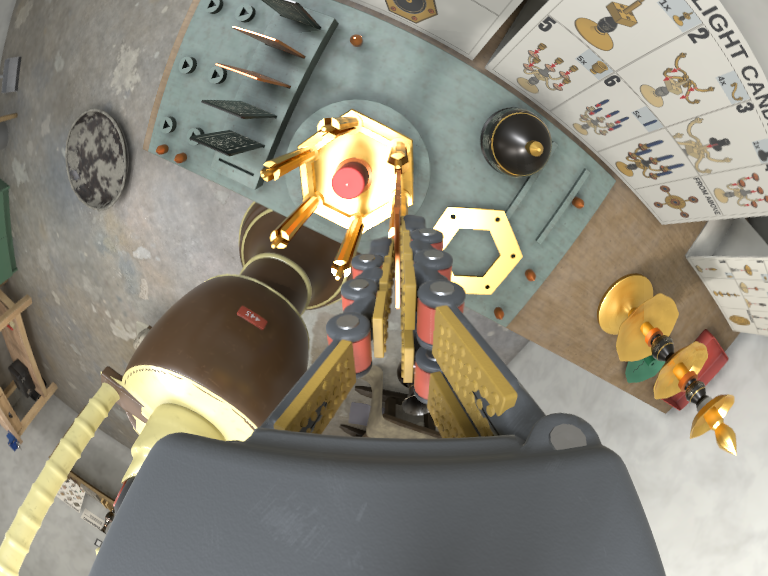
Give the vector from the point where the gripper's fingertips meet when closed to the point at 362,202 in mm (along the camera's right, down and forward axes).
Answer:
(-35, -102, 259)

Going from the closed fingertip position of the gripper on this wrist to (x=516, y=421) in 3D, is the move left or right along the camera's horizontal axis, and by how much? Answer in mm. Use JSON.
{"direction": "right", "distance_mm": 21}

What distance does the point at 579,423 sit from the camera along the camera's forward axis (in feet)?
0.173

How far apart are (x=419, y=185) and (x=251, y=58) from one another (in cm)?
30.4

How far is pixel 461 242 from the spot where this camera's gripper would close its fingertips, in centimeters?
34.3

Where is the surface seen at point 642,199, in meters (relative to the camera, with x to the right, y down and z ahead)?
(0.436, -0.149, 0.426)

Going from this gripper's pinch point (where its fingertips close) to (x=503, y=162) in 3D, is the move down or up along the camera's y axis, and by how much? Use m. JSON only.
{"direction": "up", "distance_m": 0.147}

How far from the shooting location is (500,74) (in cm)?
36.2

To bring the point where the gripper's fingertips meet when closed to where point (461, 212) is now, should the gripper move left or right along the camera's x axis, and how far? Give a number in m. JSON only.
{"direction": "right", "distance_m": 0.104}

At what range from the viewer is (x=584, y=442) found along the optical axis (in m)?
0.048

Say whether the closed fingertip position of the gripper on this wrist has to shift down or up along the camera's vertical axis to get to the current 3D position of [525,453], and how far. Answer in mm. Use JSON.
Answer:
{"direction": "down", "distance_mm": 39}

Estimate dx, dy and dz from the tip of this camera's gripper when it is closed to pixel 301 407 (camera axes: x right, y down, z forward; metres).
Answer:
(-0.027, 0.041, -0.091)

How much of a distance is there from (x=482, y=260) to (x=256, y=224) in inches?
35.73

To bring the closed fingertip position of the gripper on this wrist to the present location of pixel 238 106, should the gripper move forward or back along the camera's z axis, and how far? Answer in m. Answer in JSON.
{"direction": "forward", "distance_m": 0.158}

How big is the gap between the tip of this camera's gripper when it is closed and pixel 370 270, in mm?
26

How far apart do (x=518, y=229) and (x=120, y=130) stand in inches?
66.58

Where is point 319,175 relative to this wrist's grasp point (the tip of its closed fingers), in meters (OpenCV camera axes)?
(-0.091, -0.136, 0.243)

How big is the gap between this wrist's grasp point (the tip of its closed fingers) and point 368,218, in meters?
0.271

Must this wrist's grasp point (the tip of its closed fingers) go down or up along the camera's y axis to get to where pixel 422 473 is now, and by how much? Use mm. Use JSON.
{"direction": "down", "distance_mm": 39}

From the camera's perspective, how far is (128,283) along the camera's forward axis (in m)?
1.568
